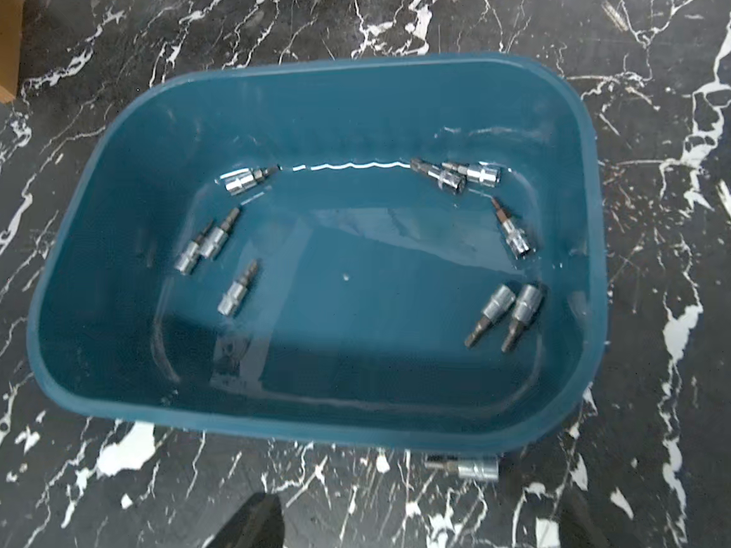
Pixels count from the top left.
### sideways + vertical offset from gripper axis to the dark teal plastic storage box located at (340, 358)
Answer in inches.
1.7 left, then 2.1 down

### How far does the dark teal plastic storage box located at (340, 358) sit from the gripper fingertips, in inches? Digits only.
5.4

